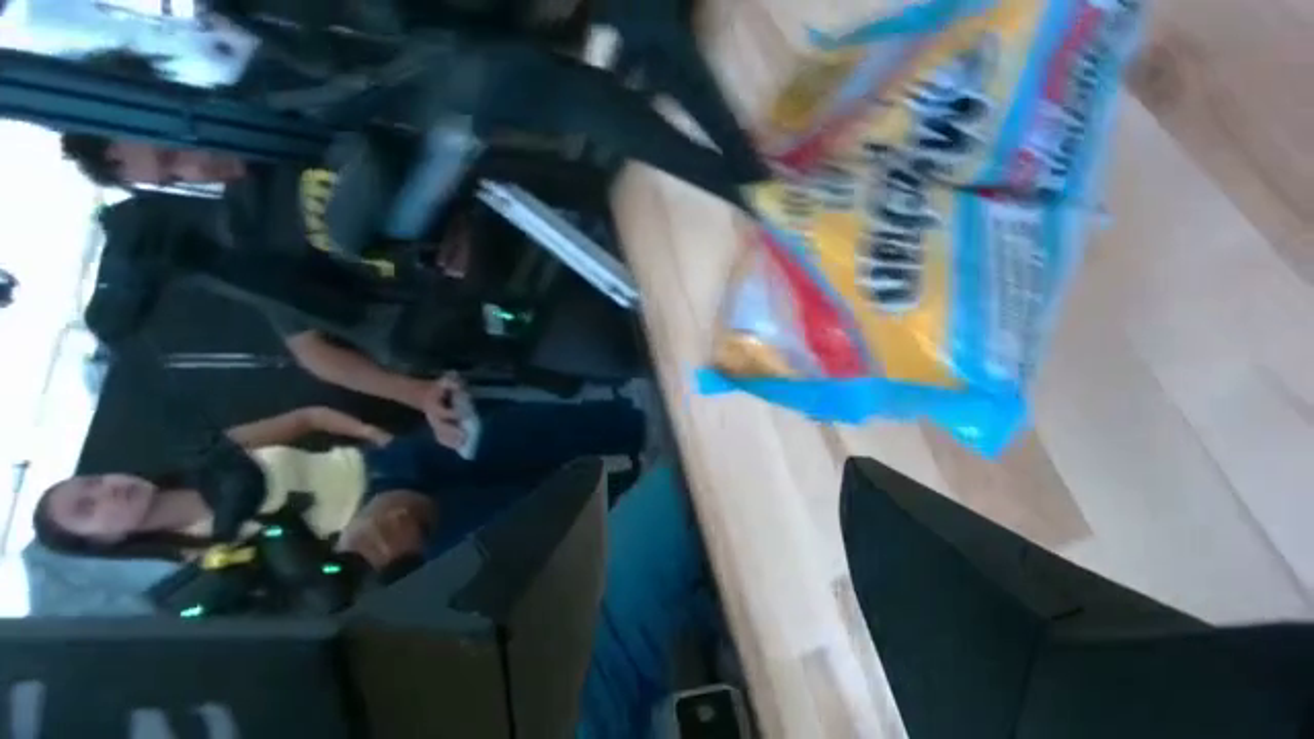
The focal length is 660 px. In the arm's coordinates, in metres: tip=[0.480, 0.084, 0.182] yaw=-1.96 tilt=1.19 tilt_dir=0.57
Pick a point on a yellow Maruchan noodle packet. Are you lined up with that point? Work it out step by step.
Yellow Maruchan noodle packet: pixel (914, 239)
Spot straight below the gripper: (1258, 496)
Offset right in the image ~ -0.017 m
Offset up in the image ~ 0.062 m
Image right, in the arm's axes = (cos(yaw), sin(yaw)) = (cos(-1.96), sin(-1.96)) = (-0.379, -0.925)
Image up, in the arm's axes = (-sin(yaw), cos(yaw)) = (0.925, -0.379)
Move = offset right * image right + offset up * image up = -0.017 * (-0.379, -0.925) + 0.062 * (0.925, -0.379) = (0.064, -0.008) m
New position = tip + move = (0.480, 0.084) + (0.064, -0.008) = (0.544, 0.076) m
Distance to move = sqrt(0.064**2 + (-0.008)**2) = 0.064 m
Lined up (within 0.02 m)? 0.064 >= 0.02, so no
